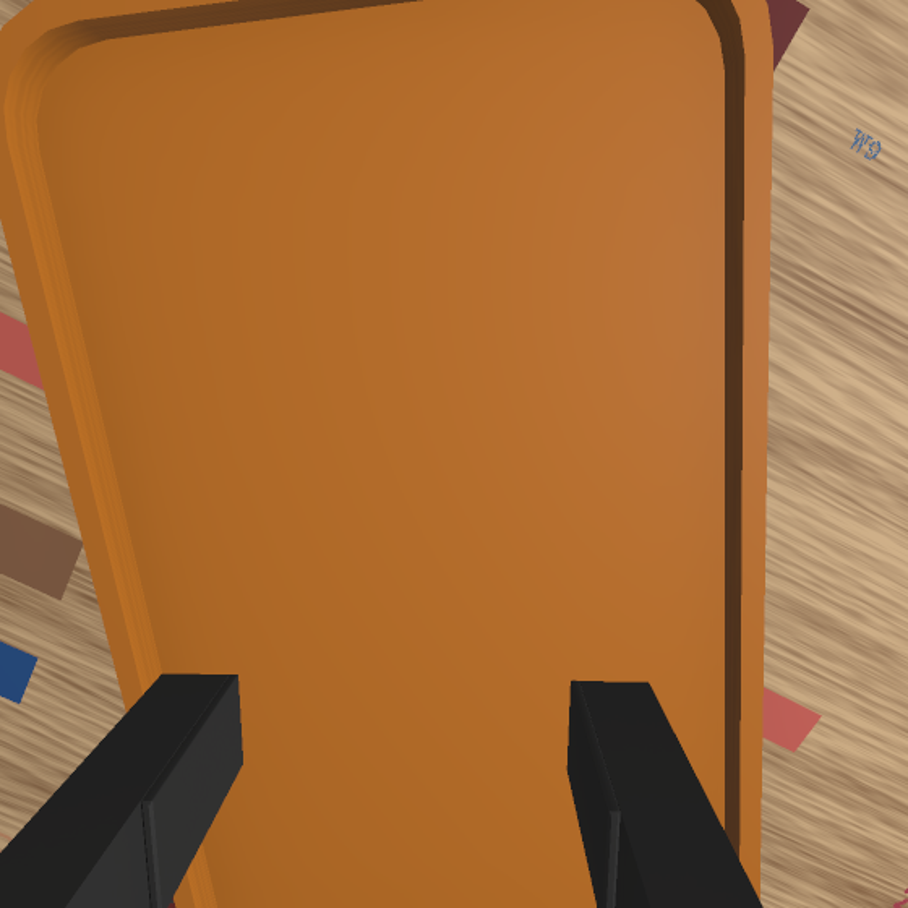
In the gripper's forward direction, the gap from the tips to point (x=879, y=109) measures 5.5 centimeters.
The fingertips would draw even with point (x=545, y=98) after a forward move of 5.2 centimeters.
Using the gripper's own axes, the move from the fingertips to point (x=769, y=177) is 8.2 centimeters to the right, 11.3 centimeters up and 4.1 centimeters forward.
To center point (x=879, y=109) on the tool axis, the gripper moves 11.3 centimeters to the right and 13.2 centimeters up.
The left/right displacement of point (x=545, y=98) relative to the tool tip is 3.1 centimeters to the right.
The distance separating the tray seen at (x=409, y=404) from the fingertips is 8.2 centimeters.
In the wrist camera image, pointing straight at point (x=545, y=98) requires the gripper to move up.
